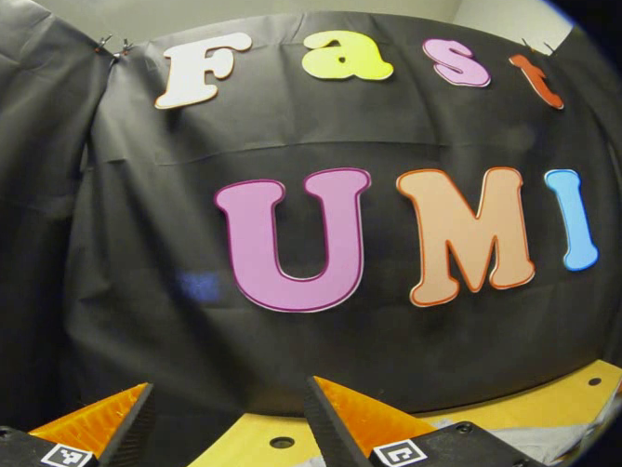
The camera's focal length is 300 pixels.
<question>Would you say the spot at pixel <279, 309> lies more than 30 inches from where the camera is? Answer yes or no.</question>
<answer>No.</answer>
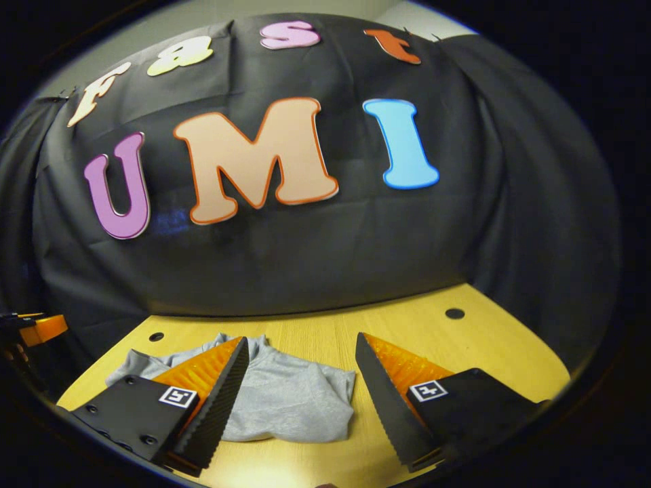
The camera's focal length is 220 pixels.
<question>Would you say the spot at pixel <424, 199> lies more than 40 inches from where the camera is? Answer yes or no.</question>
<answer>No.</answer>
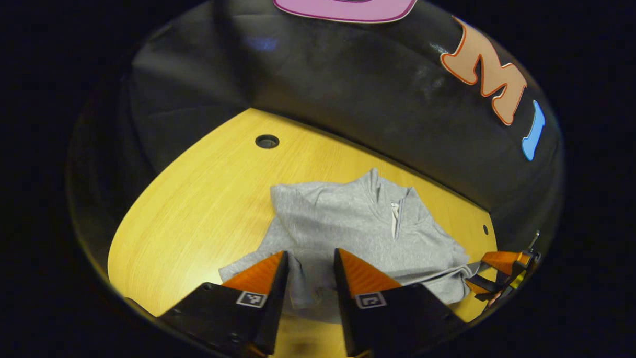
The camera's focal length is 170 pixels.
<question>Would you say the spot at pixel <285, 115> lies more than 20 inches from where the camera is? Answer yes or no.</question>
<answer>No.</answer>
